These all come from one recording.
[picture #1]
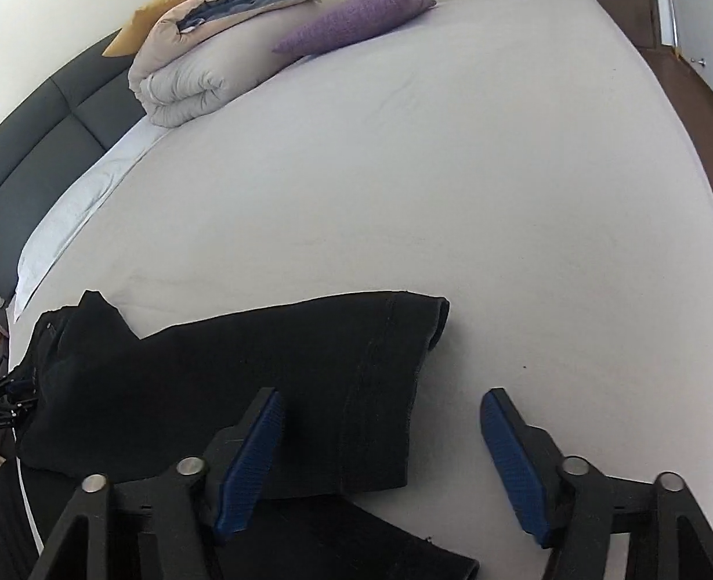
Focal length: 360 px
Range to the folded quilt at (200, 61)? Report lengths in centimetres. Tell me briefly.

97.3 cm, roughly.

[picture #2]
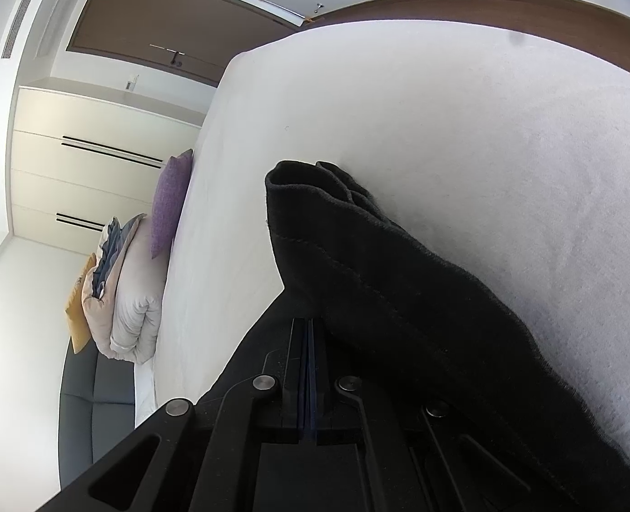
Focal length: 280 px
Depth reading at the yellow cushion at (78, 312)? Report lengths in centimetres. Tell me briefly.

98.2 cm or so.

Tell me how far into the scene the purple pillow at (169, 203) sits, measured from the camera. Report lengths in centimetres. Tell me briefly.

Looks like 101.5 cm.

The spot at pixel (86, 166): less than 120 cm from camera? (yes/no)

No

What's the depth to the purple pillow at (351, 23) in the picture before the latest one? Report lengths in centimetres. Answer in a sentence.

The depth is 86.7 cm.

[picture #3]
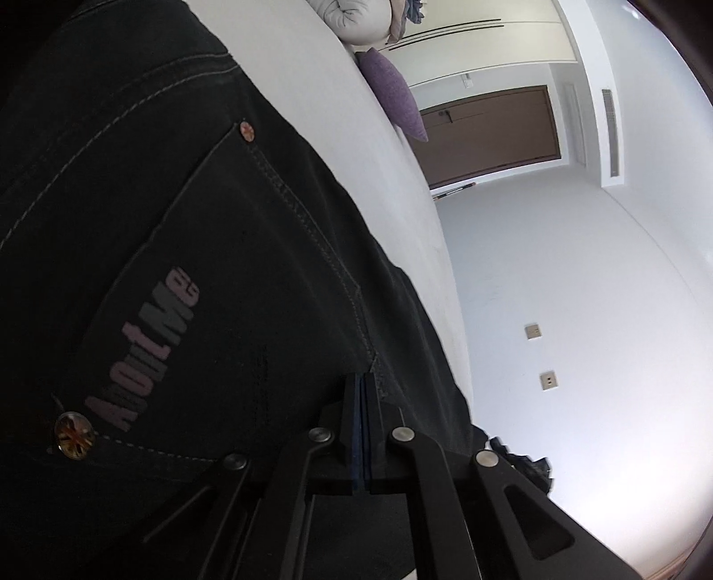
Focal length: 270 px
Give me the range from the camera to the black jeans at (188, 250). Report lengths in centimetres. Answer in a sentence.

It's about 7.7 cm away.

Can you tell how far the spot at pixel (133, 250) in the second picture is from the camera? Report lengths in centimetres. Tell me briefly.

Depth: 116.3 cm.

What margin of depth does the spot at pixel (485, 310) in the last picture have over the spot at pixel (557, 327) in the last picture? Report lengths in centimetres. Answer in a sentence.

I'd say 35.8 cm.

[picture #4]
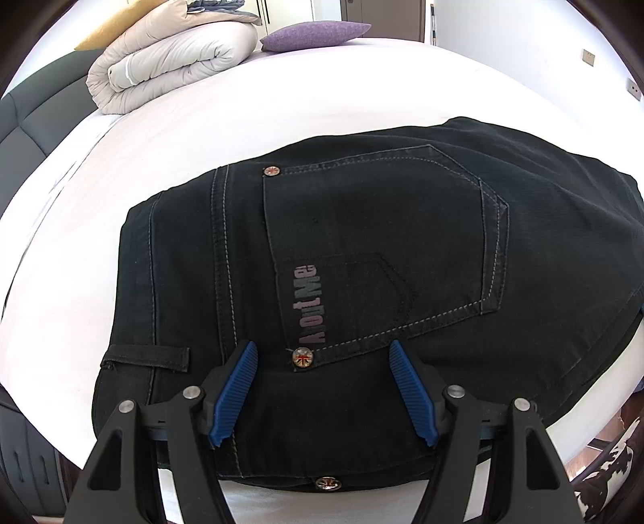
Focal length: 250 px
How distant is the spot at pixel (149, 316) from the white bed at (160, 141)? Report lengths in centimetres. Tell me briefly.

Roughly 35.8 cm.

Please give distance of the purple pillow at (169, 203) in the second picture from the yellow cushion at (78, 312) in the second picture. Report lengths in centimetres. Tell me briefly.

Best guess: 72.3 cm.

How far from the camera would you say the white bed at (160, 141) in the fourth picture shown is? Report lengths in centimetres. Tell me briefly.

30.7 cm, roughly.

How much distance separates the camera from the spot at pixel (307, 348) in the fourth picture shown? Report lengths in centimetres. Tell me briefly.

Roughly 12.4 cm.

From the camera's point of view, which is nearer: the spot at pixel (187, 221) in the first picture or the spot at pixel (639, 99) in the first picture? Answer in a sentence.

That's the spot at pixel (639, 99) in the first picture.

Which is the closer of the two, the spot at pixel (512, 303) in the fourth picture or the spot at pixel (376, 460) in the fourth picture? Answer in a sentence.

The spot at pixel (376, 460) in the fourth picture is the nearer one.

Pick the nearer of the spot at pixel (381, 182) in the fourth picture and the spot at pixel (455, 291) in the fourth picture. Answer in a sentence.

It looks like the spot at pixel (455, 291) in the fourth picture is nearer.

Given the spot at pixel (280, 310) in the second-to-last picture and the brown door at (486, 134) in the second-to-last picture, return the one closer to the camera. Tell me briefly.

Closer: the spot at pixel (280, 310) in the second-to-last picture

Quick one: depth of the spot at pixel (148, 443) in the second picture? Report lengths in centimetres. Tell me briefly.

Around 5.6 cm.

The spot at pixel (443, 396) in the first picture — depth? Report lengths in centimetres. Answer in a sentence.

The camera is 15.0 cm from the spot at pixel (443, 396) in the first picture.

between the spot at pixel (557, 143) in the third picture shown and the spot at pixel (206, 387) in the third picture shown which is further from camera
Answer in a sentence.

The spot at pixel (557, 143) in the third picture shown is more distant.

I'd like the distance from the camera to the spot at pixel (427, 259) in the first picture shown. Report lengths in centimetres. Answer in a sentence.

The spot at pixel (427, 259) in the first picture shown sits about 20.8 cm away.

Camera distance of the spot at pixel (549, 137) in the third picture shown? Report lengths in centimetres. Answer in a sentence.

The depth is 214.2 cm.

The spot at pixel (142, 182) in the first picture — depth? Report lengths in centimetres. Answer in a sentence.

The depth is 86.5 cm.

